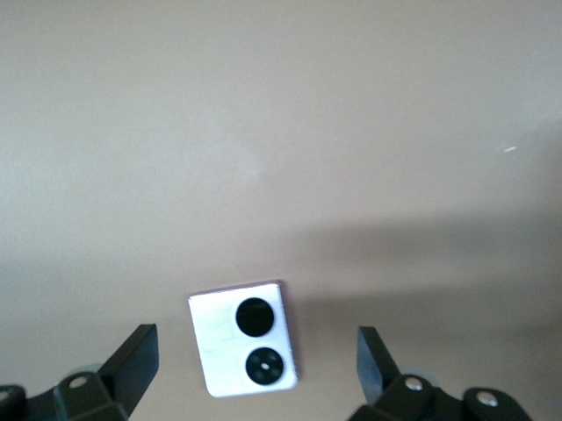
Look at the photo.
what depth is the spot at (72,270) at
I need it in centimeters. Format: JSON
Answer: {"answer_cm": 30.3}
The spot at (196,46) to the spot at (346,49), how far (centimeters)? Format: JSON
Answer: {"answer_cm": 12.2}
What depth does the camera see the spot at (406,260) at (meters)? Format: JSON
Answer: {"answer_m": 0.269}
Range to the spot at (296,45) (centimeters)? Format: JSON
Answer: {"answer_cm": 26.9}
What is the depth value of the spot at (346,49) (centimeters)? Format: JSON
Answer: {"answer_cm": 26.5}
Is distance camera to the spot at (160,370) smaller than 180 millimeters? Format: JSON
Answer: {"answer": false}
